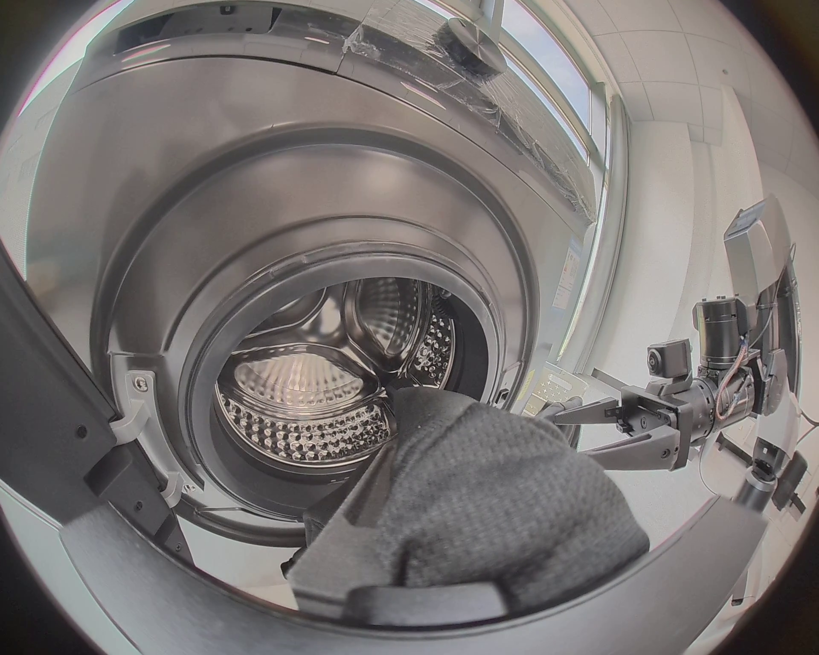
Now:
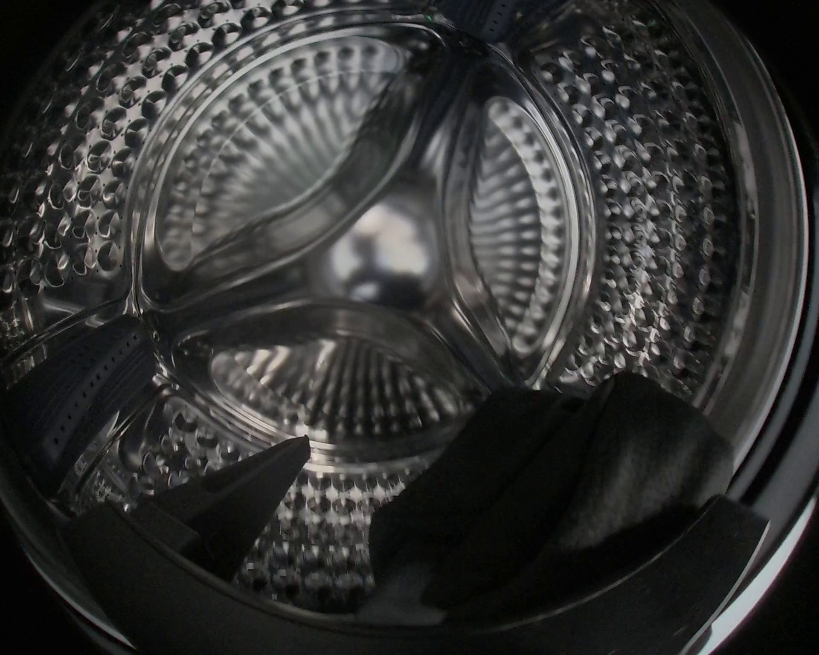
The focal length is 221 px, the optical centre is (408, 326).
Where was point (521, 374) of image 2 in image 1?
[391, 367]
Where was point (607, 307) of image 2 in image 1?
[430, 336]
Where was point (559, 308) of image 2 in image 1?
[409, 335]
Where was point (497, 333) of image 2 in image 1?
[375, 348]
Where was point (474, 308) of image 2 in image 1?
[361, 340]
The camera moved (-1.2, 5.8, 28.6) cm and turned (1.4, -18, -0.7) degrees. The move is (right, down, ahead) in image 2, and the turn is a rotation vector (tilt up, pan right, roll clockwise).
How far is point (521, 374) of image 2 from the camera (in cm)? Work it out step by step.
Same point in image 1: (391, 367)
Lens distortion: too large to triangulate
Depth ≈ 25.1 cm
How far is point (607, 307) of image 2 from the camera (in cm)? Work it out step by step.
Same point in image 1: (430, 336)
Lens distortion: too large to triangulate
Depth ≈ 19.3 cm
